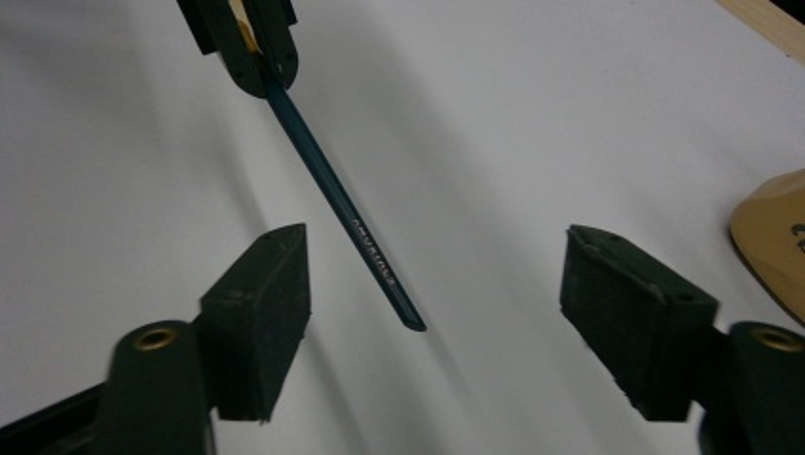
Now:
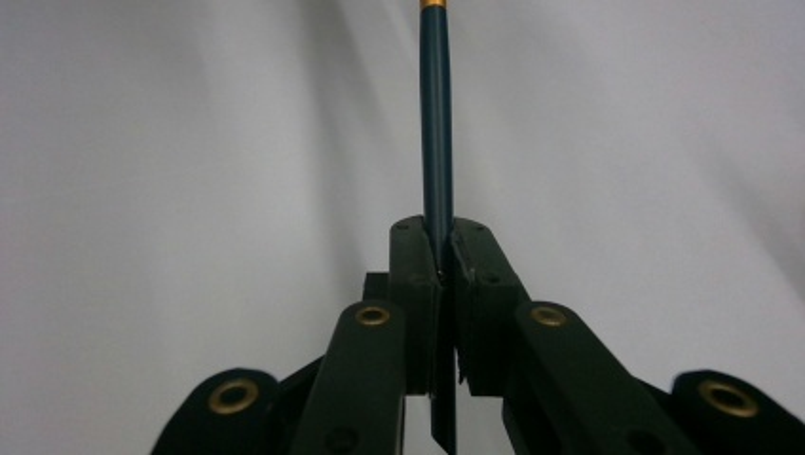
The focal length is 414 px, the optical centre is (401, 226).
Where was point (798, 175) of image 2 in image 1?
[698, 198]
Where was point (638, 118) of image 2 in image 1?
[554, 167]
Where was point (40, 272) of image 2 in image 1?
[36, 384]
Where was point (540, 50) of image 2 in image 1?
[462, 118]
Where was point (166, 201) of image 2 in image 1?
[142, 305]
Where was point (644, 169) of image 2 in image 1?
[562, 213]
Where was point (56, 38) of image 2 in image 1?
[38, 172]
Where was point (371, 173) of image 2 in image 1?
[319, 253]
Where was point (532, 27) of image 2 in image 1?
[454, 98]
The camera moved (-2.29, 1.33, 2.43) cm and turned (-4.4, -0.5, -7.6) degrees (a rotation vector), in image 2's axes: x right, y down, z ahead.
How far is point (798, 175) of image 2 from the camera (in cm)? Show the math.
In image 1: (698, 198)
Lens distortion: small
With the camera's turn undone = (698, 198) rotated by (4.4, 0.5, 7.6) degrees = (708, 206)
Shift in x = 708 - 798 = -90 px
Pixels from centre = 708 - 401 = 307 px
Depth = (focal length * move right - pixels from centre * move ahead) / shift = (414 * (-2.29) - 307 * 2.43) / (-90) = (-948.06 - 746.01) / (-90) = -1694.07 / (-90) = 18.8 cm
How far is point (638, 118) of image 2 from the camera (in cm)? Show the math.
In image 1: (554, 167)
Lens distortion: small
With the camera's turn undone = (554, 167) rotated by (4.4, 0.5, 7.6) degrees = (569, 155)
Shift in x = 569 - 638 = -69 px
Pixels from centre = 569 - 401 = 168 px
Depth = (focal length * move right - pixels from centre * move ahead) / shift = (414 * (-2.29) - 168 * 2.43) / (-69) = (-948.06 - 408.24) / (-69) = -1356.3 / (-69) = 19.7 cm
